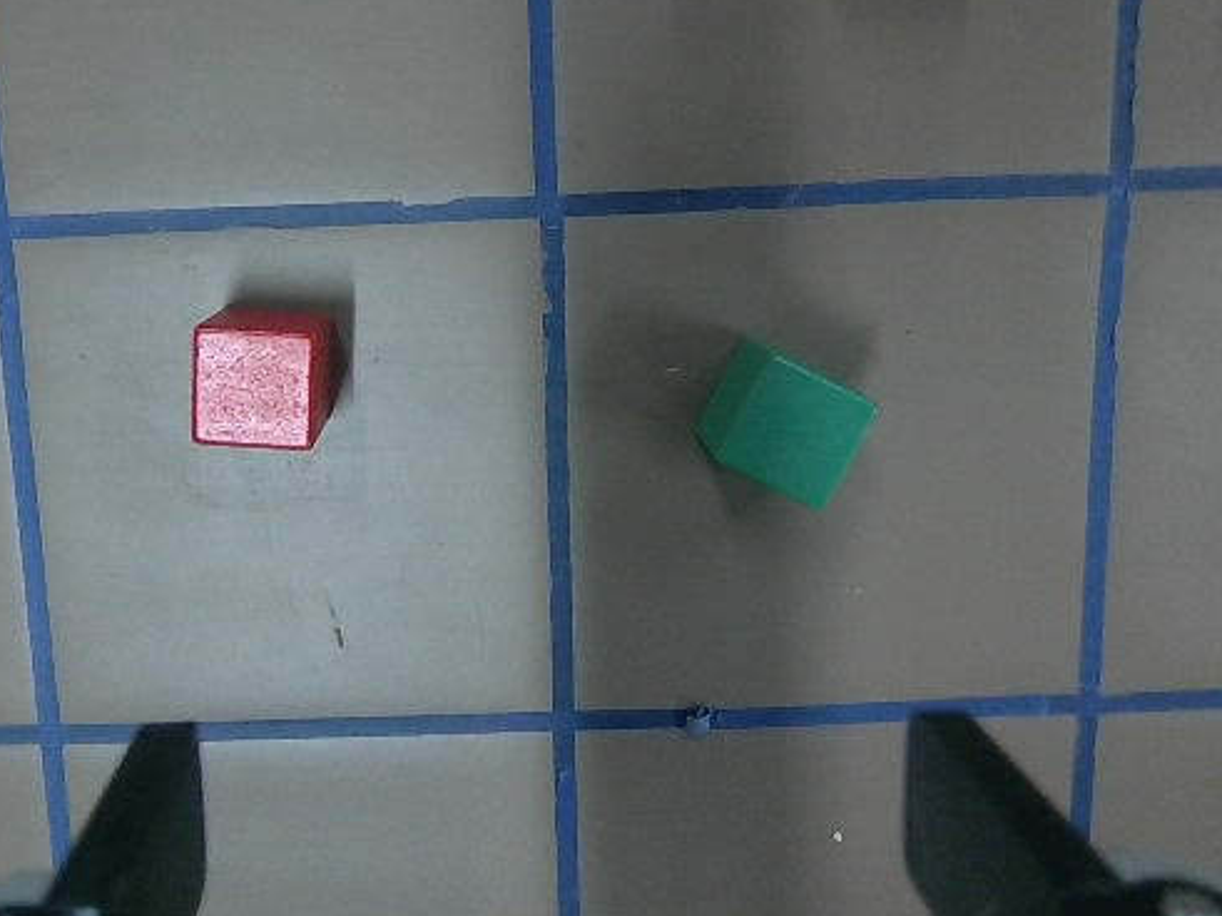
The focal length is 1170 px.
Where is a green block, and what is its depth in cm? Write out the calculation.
Location: (782, 424)
Opposite edges: (715, 389), (850, 459)
Size in pixels = sqrt((850 - 715)**2 + (459 - 389)**2) = 152 px
Physical size ~ 6.2 cm
Depth = focal length * physical size / size in pixels = 1170 * 6.2 / 152 = 47.7 cm
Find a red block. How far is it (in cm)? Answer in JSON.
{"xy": [267, 367], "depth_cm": 46.1}
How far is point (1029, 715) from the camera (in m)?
0.560
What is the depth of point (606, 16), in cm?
48.3
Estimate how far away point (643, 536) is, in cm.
54.0
